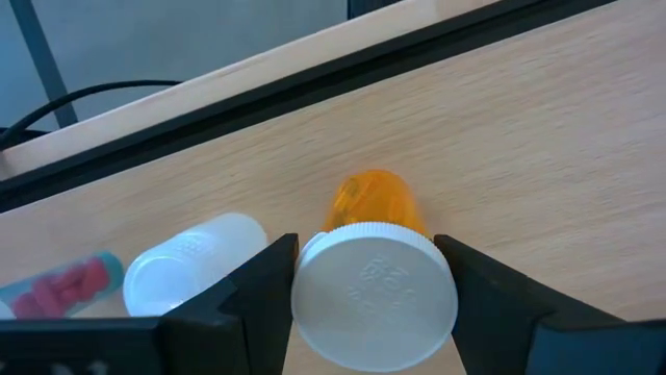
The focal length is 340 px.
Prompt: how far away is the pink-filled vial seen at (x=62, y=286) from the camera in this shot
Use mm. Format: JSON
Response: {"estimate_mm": 143}

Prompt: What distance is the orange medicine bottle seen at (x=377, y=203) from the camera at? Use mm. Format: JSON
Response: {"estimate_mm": 130}

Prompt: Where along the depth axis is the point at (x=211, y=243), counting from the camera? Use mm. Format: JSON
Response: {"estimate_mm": 117}

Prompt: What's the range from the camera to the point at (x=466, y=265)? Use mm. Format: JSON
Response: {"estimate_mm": 83}

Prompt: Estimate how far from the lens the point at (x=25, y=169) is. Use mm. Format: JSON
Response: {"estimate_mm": 206}

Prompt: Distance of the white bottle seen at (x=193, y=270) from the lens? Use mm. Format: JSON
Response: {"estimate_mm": 104}

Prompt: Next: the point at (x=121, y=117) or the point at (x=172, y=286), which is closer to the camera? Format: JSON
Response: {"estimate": "point at (x=172, y=286)"}

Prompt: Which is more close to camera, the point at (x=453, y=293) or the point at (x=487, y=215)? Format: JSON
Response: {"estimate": "point at (x=453, y=293)"}

